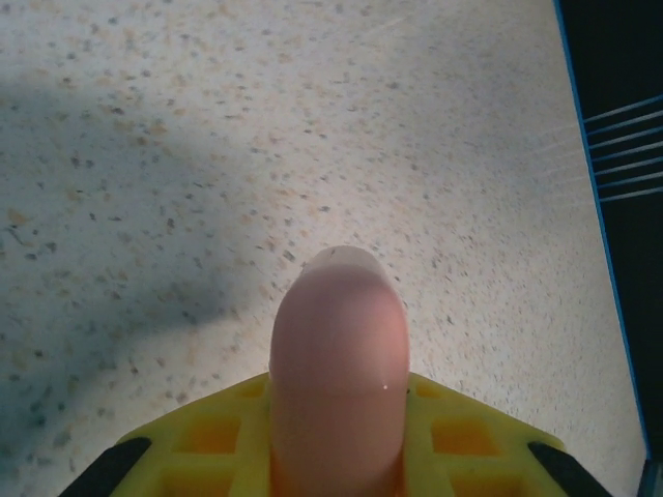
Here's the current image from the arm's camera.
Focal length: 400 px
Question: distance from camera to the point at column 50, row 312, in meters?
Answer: 0.10 m

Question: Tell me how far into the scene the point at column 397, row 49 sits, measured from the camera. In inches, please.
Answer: 9 in

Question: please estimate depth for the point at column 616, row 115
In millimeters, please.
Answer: 519 mm

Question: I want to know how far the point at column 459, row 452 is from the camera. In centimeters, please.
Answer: 6 cm

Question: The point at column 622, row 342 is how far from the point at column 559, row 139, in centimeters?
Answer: 27 cm

